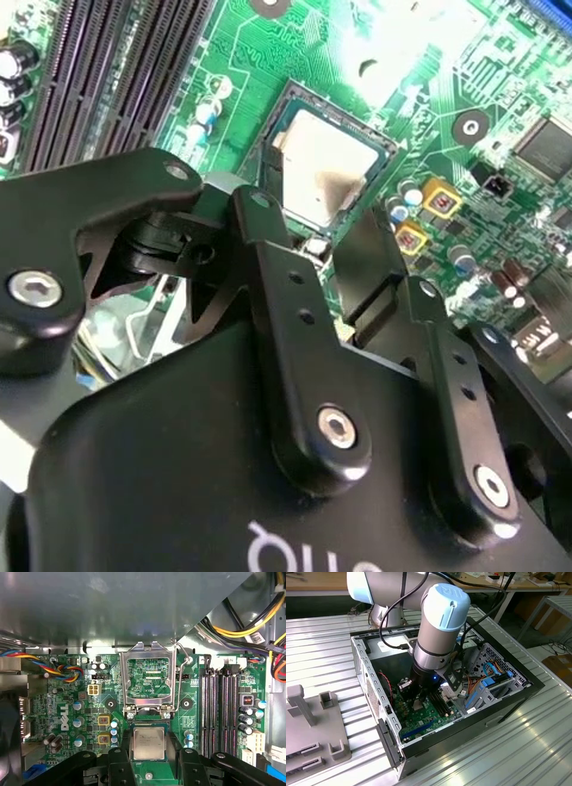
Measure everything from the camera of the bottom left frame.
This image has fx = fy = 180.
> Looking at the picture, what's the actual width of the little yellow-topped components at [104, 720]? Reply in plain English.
13 millimetres
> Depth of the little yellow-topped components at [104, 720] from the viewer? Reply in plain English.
172 millimetres from the camera.
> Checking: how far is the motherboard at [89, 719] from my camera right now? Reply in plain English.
178 millimetres or so.
